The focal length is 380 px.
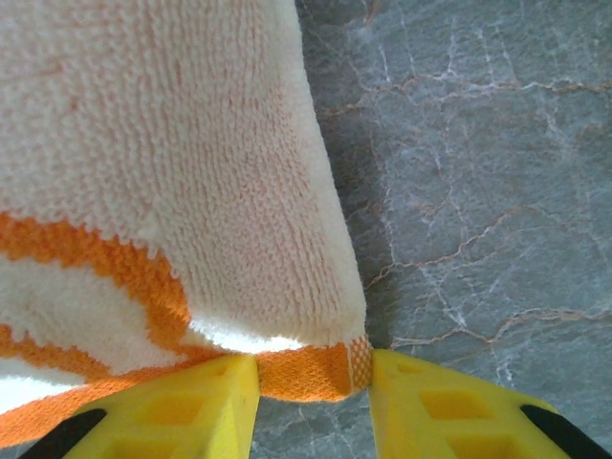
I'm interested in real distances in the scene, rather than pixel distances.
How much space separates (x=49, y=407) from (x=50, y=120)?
0.068m

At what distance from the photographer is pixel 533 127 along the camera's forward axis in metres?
0.084

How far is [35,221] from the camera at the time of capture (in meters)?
0.075

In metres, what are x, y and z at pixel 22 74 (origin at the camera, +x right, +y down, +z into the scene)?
(-0.057, -0.030, 0.073)

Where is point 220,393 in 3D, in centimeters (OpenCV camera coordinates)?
(-1.7, 3.1, 6.9)

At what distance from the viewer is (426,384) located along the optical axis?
0.236 ft

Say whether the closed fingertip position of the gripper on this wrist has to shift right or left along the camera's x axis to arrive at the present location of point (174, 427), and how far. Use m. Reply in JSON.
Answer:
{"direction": "left", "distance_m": 0.022}

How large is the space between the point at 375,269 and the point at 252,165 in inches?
1.47

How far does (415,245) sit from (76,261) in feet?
0.247

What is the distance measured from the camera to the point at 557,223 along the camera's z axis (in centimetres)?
8.7

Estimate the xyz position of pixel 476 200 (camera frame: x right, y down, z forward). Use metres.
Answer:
(0.039, -0.006, 0.087)

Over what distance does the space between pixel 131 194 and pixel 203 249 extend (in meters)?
0.019

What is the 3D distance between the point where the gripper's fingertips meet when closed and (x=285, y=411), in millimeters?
14

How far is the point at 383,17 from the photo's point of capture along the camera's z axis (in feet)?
0.266

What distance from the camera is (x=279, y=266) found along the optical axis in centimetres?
8.4

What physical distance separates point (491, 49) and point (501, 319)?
0.063 metres

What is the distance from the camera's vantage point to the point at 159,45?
0.245ft

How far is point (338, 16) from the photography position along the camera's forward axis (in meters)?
0.081

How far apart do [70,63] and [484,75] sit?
87mm

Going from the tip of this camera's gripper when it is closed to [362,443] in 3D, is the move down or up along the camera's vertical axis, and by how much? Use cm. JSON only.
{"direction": "down", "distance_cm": 2.1}

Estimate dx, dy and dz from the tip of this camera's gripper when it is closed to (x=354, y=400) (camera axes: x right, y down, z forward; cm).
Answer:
(1.1, 0.9, 0.1)

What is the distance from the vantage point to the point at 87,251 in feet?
0.257
